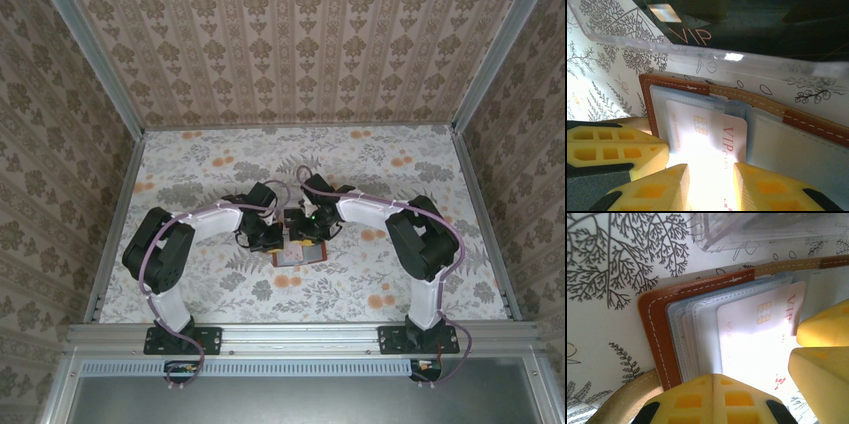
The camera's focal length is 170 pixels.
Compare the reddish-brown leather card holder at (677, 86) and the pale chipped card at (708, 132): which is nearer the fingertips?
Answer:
The answer is the pale chipped card.
